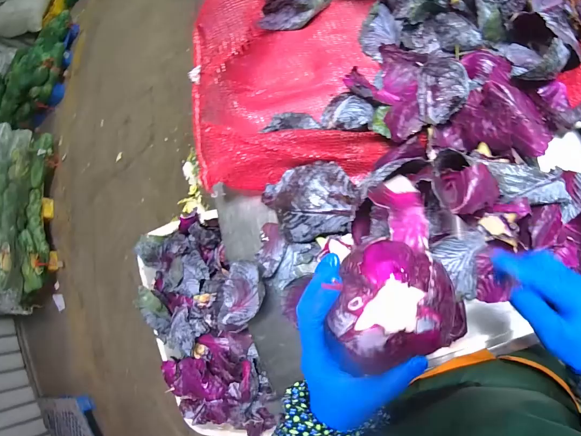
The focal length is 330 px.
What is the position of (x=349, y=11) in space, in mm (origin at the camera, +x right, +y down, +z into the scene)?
(89, -402, 546)

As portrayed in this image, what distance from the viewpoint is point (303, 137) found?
47.4 centimetres

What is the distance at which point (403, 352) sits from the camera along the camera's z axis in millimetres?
205

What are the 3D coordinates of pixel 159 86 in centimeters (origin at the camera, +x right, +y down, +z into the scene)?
(-87.9, -81.3, 187.5)

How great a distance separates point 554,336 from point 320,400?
0.195m

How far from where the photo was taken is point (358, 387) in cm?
22.5

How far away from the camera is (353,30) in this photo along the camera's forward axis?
0.536 meters

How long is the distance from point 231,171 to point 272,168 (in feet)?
0.208

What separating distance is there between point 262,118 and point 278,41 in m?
0.168

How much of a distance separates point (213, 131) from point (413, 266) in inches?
14.78

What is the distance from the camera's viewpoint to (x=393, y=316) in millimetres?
199

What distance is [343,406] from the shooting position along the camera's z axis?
0.233 metres

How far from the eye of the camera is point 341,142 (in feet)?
1.506

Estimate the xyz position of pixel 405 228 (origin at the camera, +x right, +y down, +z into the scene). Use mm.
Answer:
(101, 9, 279)

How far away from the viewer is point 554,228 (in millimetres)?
353

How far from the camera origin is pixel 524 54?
0.378 meters
